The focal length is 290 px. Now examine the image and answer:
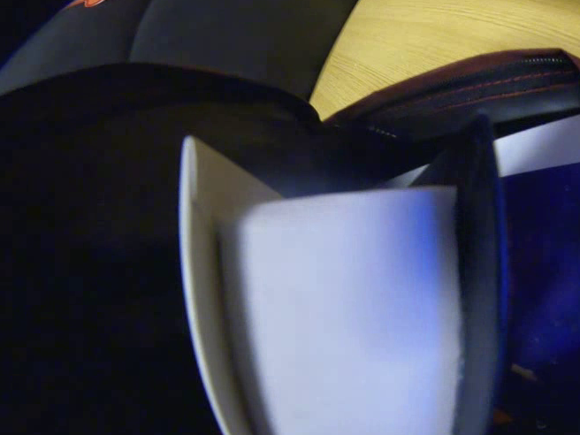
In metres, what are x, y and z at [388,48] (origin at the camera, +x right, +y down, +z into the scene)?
(0.108, -0.254, 0.290)

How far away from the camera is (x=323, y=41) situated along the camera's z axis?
16.84 inches

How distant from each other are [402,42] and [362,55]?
0.320ft

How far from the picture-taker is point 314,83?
481 mm

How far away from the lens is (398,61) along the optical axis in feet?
0.904

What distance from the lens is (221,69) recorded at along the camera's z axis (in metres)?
0.395

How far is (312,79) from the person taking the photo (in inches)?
18.60

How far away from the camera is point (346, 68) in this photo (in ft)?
1.294

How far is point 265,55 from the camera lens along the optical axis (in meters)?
0.406

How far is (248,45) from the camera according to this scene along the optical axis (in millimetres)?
383

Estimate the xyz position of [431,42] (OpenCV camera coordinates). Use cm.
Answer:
(13.2, -21.9, 21.9)

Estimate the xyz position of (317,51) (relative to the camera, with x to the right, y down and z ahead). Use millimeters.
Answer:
(29, -349, 439)

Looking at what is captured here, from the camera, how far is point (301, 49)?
0.425 metres
